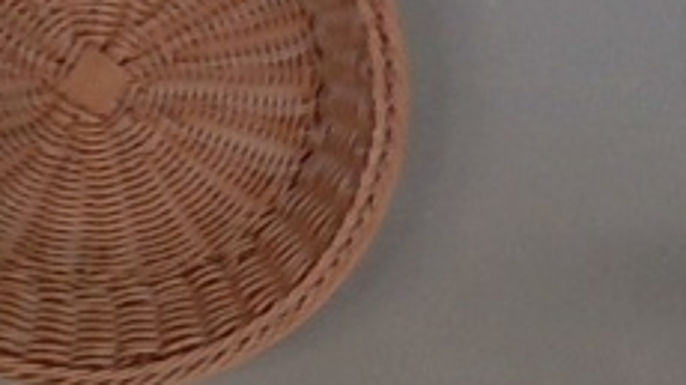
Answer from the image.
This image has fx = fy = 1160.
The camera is 0.559 metres above the table.
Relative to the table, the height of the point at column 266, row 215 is 0.019 metres.
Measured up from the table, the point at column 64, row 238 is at 0.015 metres.
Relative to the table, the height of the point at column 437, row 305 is 0.000 metres.
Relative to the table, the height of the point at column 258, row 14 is 0.016 metres.
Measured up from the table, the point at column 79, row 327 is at 0.036 metres.
